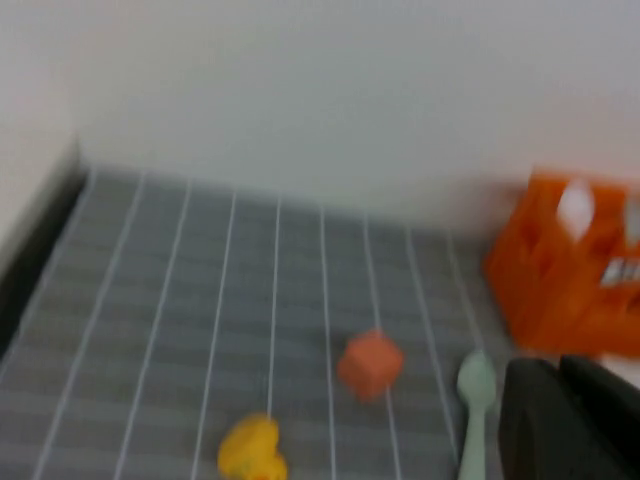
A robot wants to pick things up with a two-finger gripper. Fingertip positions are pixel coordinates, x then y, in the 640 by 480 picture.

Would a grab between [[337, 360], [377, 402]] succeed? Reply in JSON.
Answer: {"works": true}

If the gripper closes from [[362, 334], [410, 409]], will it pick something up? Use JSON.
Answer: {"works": true}

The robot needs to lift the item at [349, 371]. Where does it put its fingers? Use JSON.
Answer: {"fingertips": [[325, 353], [410, 398]]}

